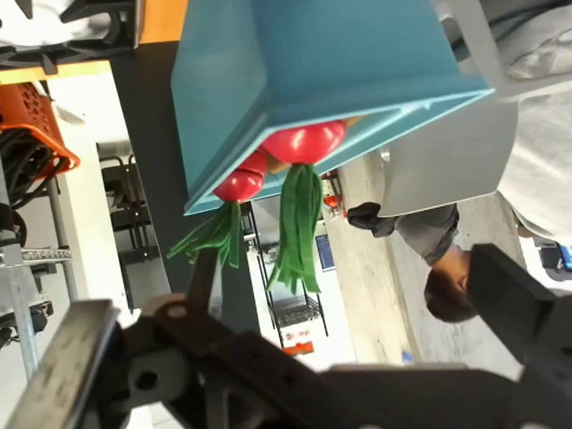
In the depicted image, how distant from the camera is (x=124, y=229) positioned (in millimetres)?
2925

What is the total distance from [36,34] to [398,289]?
1.956 meters

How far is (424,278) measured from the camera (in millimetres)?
2100

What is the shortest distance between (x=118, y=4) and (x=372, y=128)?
20.1 cm

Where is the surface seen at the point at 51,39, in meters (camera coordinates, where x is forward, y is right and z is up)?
(0.349, -0.182, 0.136)

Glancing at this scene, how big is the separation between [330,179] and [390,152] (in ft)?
4.722

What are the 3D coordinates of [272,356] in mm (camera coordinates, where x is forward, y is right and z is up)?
(89, -3, -28)

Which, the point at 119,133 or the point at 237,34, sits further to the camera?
the point at 119,133

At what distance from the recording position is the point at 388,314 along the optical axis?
7.336 feet

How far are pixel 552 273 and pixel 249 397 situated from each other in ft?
8.901

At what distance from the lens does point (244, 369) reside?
0.087 metres

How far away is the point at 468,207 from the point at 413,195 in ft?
4.568

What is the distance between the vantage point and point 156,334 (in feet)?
0.349

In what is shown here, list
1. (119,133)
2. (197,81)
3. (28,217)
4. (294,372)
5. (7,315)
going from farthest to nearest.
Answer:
(119,133) → (28,217) → (7,315) → (197,81) → (294,372)

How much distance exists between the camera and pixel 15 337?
109.0 centimetres

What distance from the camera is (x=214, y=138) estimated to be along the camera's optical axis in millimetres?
265

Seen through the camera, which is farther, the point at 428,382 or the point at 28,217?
the point at 28,217

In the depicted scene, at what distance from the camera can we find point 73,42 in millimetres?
359

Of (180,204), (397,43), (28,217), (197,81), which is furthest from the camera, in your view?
(28,217)

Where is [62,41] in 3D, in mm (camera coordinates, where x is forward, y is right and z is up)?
(355, -175, 137)

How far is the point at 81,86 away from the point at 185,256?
1.709 m

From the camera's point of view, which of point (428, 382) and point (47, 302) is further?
point (47, 302)

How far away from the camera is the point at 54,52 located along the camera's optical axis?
0.371m
